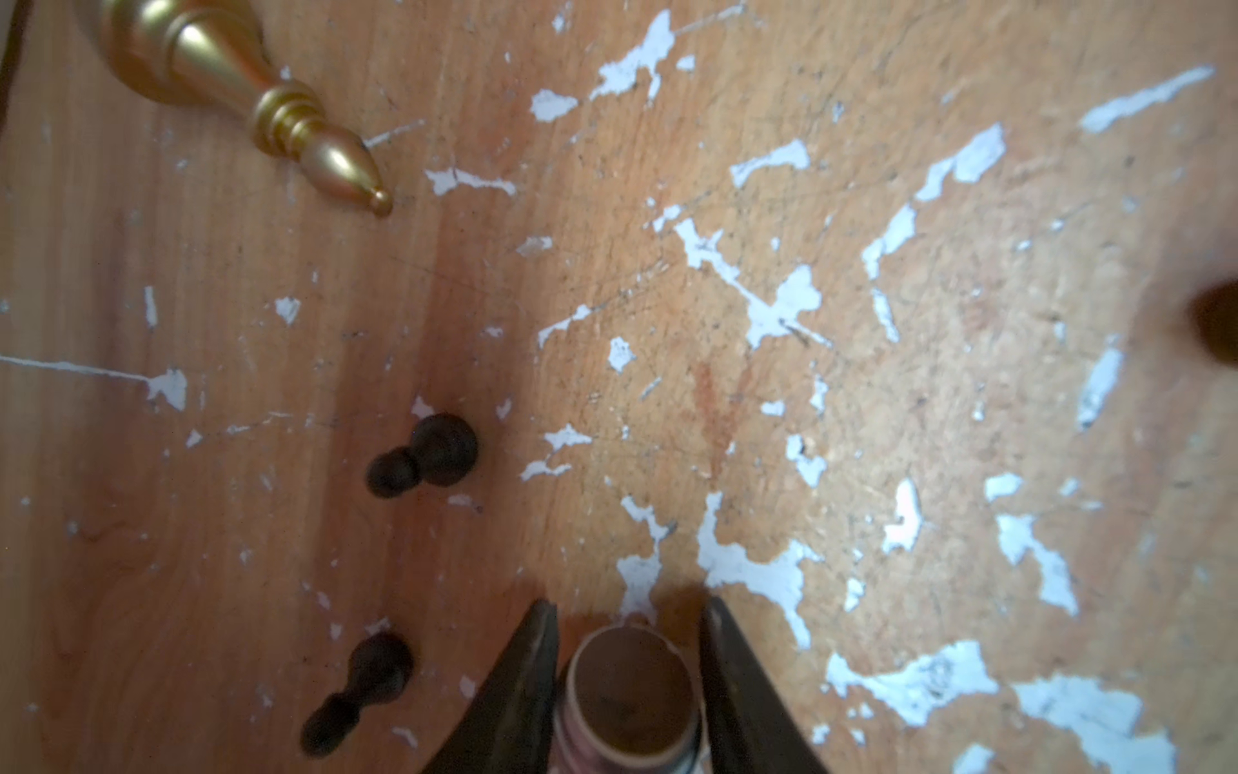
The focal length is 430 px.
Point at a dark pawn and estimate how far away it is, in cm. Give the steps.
Location: (436, 460)
Endpoints: (383, 497), (469, 426)
Span in pixels = √((469 - 383)² + (497 - 426)²) = 112 px
Real span ≈ 2.2 cm
Distance from the camera = focal length · real span / span in pixels = 430 · 2.2 / 112 = 8.4 cm
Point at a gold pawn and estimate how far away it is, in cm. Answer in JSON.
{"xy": [182, 49], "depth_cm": 8.5}
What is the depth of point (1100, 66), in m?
0.074
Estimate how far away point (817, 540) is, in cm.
8.9
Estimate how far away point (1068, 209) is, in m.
0.077
